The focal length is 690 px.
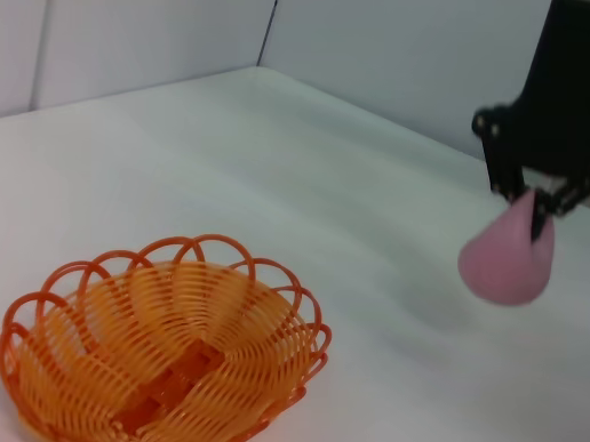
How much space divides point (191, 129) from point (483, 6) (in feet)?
1.260

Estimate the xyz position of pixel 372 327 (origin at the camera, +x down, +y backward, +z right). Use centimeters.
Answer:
(6.8, -44.6, 4.9)

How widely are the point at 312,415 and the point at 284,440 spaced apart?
0.085 ft

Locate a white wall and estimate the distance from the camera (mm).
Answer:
(404,13), 834 mm

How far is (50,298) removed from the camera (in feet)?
1.023

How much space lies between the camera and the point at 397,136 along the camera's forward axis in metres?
0.817

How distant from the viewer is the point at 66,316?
320 millimetres

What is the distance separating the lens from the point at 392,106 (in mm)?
874

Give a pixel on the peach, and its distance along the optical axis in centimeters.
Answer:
(507, 263), 39.1 centimeters

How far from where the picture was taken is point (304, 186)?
0.606m

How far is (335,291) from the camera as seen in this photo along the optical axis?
0.469m

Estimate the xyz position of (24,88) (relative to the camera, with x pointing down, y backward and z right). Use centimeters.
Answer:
(-10.6, -55.8, -21.4)

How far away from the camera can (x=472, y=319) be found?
49.4 centimetres

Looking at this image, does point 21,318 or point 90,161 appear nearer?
point 21,318

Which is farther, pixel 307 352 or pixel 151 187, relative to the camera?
pixel 151 187

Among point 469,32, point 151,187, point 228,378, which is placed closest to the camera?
point 228,378

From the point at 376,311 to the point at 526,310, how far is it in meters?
0.139

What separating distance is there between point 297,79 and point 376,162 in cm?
24.3

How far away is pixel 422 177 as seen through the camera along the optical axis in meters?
0.718
